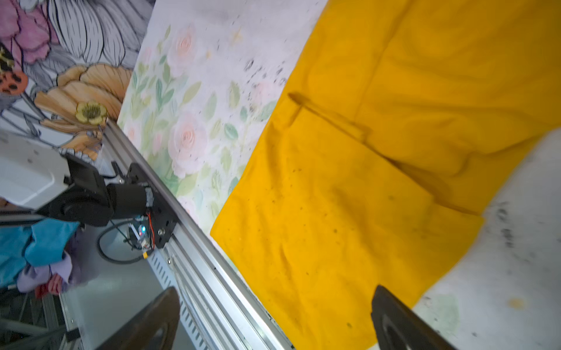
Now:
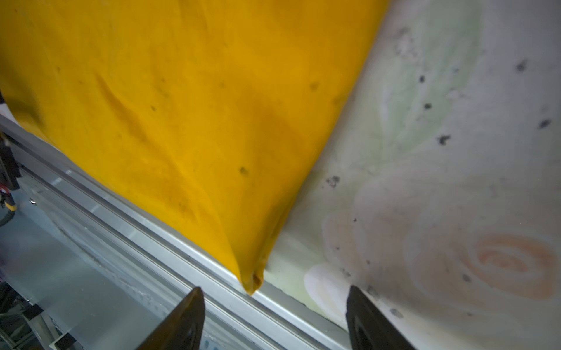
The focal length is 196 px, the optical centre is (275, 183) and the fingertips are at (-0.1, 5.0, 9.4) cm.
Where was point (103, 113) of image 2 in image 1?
[275, 259]
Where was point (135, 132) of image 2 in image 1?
[288, 274]
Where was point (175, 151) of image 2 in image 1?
[303, 290]
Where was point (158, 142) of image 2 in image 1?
[295, 282]
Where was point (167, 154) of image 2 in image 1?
[297, 288]
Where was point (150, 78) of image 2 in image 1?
[313, 264]
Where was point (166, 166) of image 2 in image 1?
[293, 294]
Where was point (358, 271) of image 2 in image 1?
out of view
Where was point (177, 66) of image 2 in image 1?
[331, 264]
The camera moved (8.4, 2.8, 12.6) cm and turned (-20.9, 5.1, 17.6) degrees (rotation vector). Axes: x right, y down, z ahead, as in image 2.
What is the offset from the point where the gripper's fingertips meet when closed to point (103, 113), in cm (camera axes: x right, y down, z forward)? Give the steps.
Match in image 1: (275, 259)
Lens distortion: small
Without the rotation = (275, 259) rotated by (20.9, -5.1, -17.6) degrees = (269, 184)
Shift in x = 269 - 103 = 166 px
Pixels from centre = 269 - 275 = -6 px
Depth = (focal length * move right - pixels from centre * move ahead) / shift = (196 * 8.4 - (-6) * 12.6) / 166 = (1646.4 - (-75.6)) / 166 = 1722 / 166 = 10.4 cm
Right of the camera ≈ -9.1 cm
Down from the camera ≈ -3.5 cm
From the fingertips = (right, down, depth) - fingertips = (-9.1, -3.5, 10.4) - (-0.1, 5.0, 9.4) = (-9.0, -8.5, 1.0) cm
If I closed now, would that point be between the fingertips? no
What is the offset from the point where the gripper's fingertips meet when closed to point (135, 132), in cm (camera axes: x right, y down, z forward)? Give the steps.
Match in image 1: (288, 274)
Lens distortion: small
Without the rotation = (288, 274) rotated by (20.9, -5.1, -17.6) degrees = (284, 193)
Shift in x = 284 - 135 = 149 px
Pixels from centre = 284 - 275 = 9 px
Depth = (focal length * move right - pixels from centre * move ahead) / shift = (196 * 8.4 - 9 * 12.6) / 149 = (1646.4 - 113.4) / 149 = 1533 / 149 = 10.3 cm
Right of the camera ≈ -7.3 cm
Down from the camera ≈ -2.5 cm
From the fingertips = (right, down, depth) - fingertips = (-7.3, -2.5, 10.3) - (-0.1, 5.0, 9.4) = (-7.2, -7.5, 0.9) cm
If I closed now, would that point be between the fingertips? no
